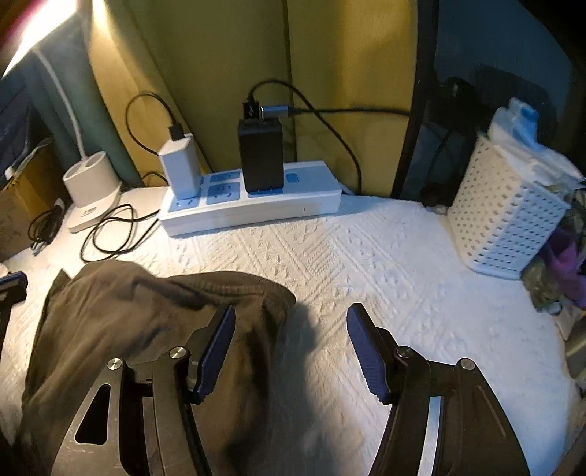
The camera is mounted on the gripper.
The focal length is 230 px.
- the point at x=452, y=209 camera distance: 22 centimeters
- the point at x=207, y=388 z-depth: 7 centimeters
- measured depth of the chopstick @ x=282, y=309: can't see any chopstick
- white power strip pixel: x=253, y=208
